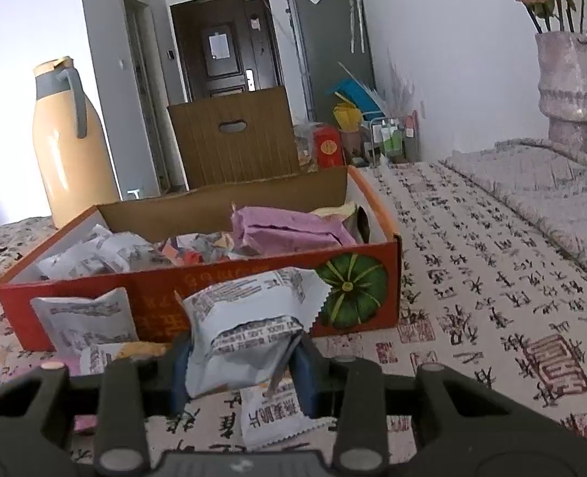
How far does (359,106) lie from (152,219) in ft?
8.026

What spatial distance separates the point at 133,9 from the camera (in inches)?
134.17

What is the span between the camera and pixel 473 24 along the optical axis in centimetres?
109.7

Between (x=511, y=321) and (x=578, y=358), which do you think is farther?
(x=511, y=321)

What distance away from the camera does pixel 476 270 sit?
34.8cm

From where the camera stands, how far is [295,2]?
275.9 centimetres

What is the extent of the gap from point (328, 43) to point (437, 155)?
1.608 m

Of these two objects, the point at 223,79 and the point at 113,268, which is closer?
the point at 113,268

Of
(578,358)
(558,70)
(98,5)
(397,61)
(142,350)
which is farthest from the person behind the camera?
(98,5)

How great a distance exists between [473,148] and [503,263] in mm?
1151

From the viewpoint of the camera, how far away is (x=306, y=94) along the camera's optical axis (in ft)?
10.245

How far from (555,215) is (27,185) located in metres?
3.432

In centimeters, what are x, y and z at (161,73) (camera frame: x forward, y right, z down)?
(386.7, -133.7, -174.5)

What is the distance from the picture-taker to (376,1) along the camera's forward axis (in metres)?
2.328

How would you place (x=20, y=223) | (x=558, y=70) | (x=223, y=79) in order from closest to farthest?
(x=558, y=70) → (x=20, y=223) → (x=223, y=79)

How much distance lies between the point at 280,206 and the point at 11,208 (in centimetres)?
333.8

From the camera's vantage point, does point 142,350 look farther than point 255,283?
Yes

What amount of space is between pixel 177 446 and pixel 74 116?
1.990 feet

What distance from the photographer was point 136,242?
0.318m

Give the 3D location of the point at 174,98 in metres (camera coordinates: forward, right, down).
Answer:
(4.177, -1.286, -1.555)

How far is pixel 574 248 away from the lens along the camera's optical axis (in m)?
0.328

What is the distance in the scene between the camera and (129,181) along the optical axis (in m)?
3.042

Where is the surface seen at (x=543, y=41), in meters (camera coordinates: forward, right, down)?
(0.535, 0.434, -0.328)
